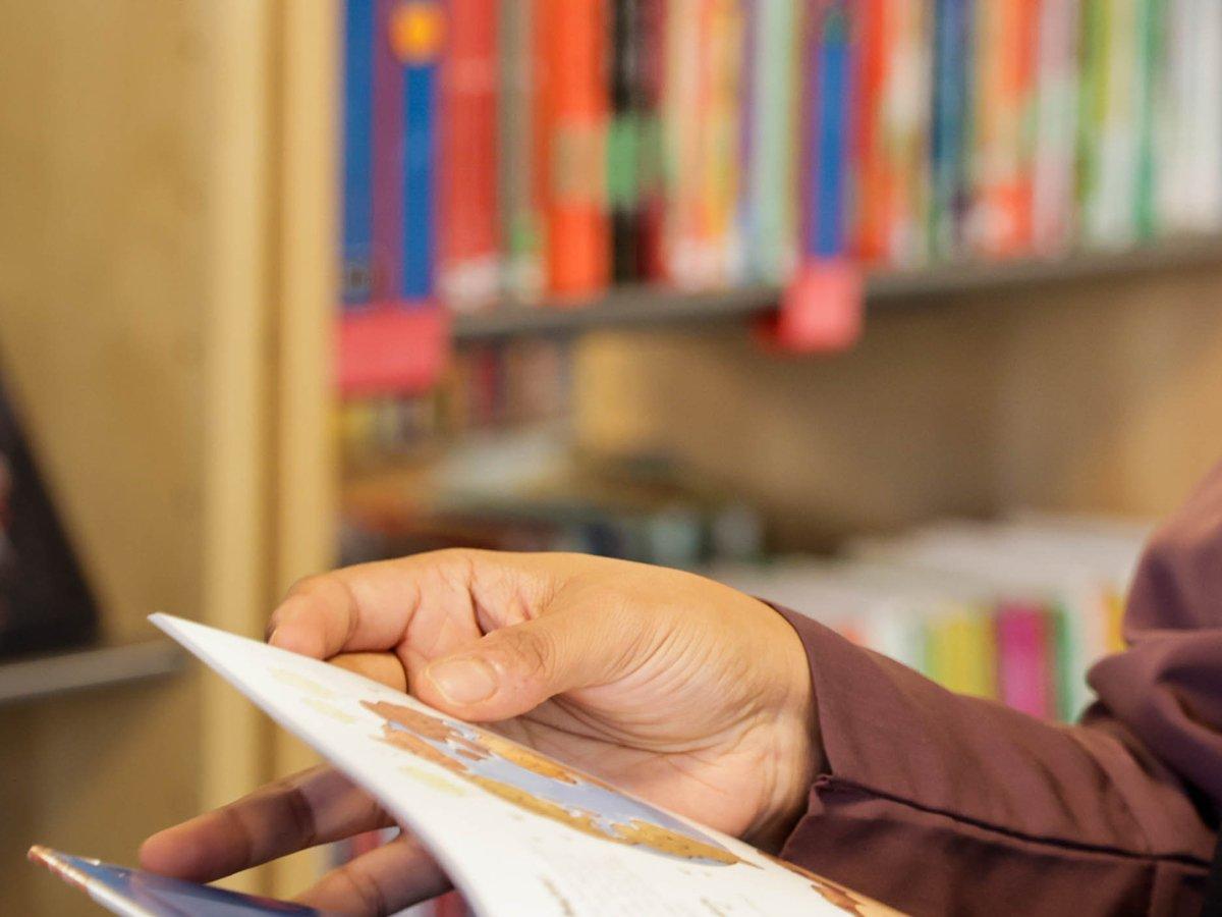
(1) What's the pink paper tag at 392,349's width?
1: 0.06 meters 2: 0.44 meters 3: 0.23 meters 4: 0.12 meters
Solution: 1
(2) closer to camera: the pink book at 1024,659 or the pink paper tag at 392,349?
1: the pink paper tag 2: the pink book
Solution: 1
